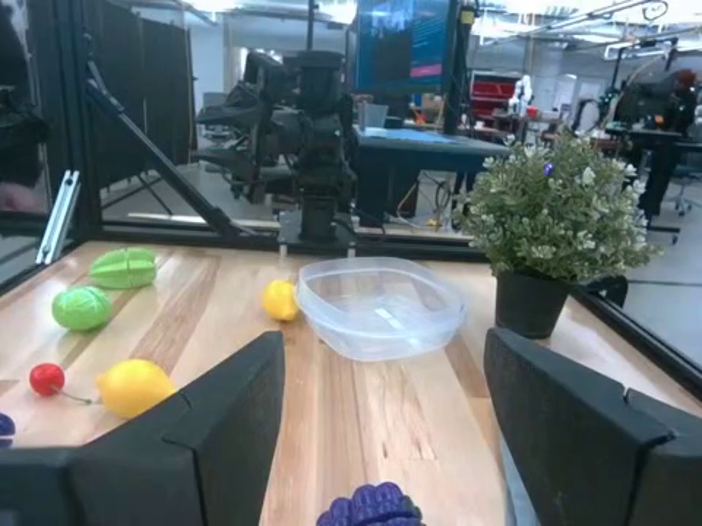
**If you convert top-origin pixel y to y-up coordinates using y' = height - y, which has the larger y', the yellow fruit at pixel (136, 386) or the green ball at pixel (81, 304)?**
the green ball

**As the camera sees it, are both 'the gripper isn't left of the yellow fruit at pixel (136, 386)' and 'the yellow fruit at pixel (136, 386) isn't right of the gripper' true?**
yes

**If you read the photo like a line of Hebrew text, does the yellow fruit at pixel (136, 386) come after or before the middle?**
after

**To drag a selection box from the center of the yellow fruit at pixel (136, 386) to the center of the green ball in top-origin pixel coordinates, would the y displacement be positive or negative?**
negative

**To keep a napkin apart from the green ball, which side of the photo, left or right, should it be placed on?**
right

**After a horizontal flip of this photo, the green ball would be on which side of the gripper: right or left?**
right

